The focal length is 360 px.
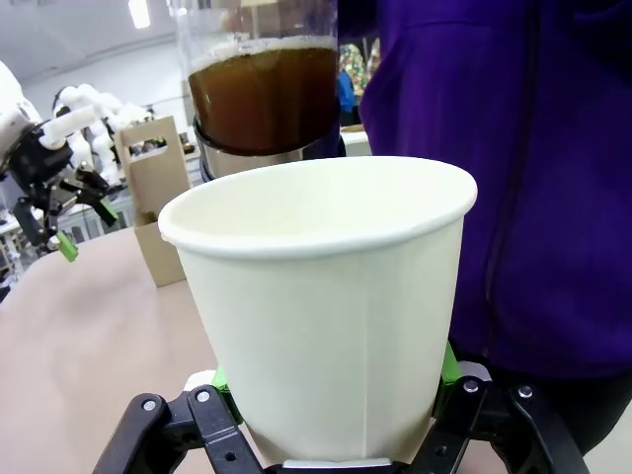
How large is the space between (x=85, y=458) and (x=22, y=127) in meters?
0.378

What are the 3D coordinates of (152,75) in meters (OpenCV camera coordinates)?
(-2.801, -2.909, 5.254)

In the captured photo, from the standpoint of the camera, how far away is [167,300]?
1.423ft

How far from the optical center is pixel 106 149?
249.9cm

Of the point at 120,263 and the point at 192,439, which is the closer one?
the point at 192,439

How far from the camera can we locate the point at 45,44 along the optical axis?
123.47 inches

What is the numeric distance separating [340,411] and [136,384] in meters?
0.288

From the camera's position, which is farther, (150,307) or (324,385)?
(150,307)

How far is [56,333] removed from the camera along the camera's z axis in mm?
386

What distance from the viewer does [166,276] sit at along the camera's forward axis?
47.3 cm

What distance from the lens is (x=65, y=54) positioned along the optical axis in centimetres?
396.1

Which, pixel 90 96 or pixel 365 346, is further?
pixel 90 96

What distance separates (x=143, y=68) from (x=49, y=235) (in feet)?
20.543

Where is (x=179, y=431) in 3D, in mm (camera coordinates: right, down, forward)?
(-40, 54, 90)

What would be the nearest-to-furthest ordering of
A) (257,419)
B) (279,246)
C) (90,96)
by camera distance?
(279,246) < (257,419) < (90,96)

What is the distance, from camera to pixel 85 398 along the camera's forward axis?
27.3cm

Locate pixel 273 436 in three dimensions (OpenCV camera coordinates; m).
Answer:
(-0.012, 0.054, 0.091)

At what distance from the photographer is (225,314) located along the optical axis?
7.4 cm

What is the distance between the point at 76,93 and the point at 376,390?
224.0 cm

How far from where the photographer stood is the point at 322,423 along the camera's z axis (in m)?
0.082

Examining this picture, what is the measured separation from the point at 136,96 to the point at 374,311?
658.1 cm

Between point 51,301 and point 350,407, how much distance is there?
59.5 cm

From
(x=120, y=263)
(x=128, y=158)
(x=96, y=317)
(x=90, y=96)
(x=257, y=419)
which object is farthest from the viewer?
(x=90, y=96)
